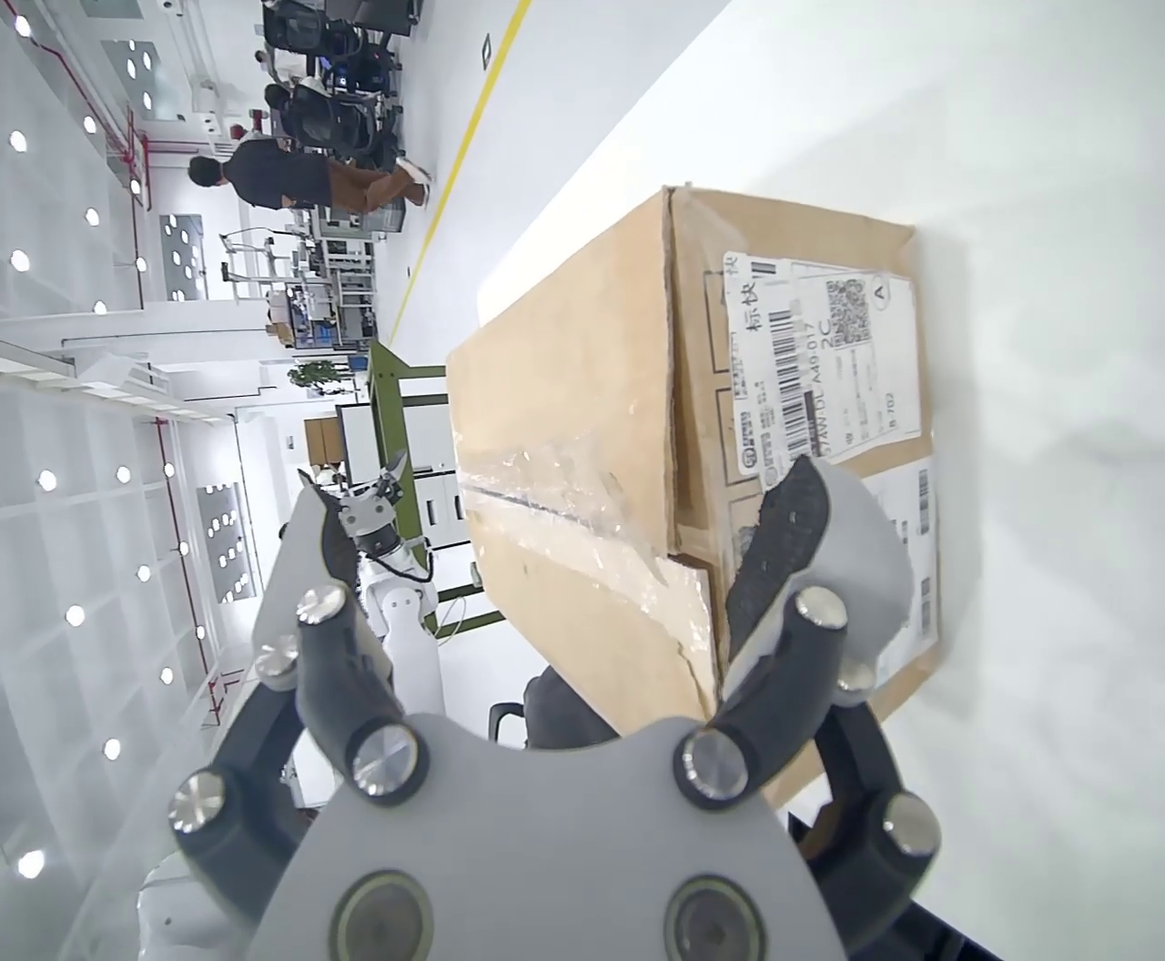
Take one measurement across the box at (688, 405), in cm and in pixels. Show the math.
Physical size ≈ 16.6 cm
Edges: (668, 189), (716, 686)
Size in the image = sqrt((716 - 668)^2 + (686 - 189)^2) = 499 px
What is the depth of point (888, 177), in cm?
20.3
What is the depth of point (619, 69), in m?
1.245
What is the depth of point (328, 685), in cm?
6.7
